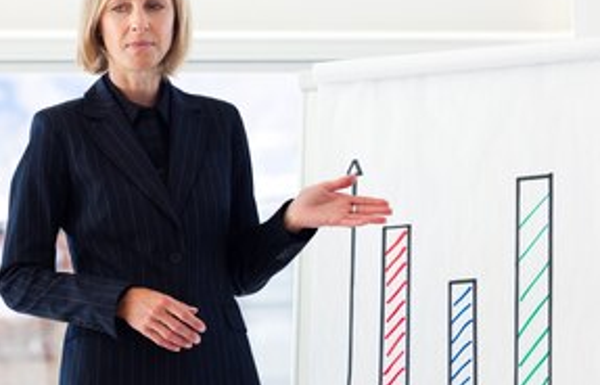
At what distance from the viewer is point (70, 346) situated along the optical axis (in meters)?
4.04

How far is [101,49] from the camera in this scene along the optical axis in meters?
4.28

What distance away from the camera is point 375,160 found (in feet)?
17.1

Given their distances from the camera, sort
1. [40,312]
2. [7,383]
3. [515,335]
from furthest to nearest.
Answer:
[7,383] → [515,335] → [40,312]

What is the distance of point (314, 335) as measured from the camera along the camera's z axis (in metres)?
5.13

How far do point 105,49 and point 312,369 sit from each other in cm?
124

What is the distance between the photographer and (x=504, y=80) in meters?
5.15

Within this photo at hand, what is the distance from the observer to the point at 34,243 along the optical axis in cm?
405

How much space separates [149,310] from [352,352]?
4.35 ft

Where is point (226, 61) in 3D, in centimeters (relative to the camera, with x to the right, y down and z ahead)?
(-24, -42, 626)

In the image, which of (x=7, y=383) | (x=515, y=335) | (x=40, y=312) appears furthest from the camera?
(x=7, y=383)

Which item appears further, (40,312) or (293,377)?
(293,377)

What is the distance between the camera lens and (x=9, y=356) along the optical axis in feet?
20.3

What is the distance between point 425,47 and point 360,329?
154 cm

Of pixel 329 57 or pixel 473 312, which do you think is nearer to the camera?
pixel 473 312

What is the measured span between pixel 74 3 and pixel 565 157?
1807 millimetres

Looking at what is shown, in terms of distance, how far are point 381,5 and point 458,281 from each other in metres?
1.60

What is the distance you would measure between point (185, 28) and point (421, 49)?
2.16 meters

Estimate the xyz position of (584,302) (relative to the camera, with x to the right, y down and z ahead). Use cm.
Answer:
(70, 27, 485)

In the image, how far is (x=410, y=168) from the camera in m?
5.16

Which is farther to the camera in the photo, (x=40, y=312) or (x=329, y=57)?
(x=329, y=57)

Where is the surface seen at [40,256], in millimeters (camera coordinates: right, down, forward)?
(-545, 135, 4054)

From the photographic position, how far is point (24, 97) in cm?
620
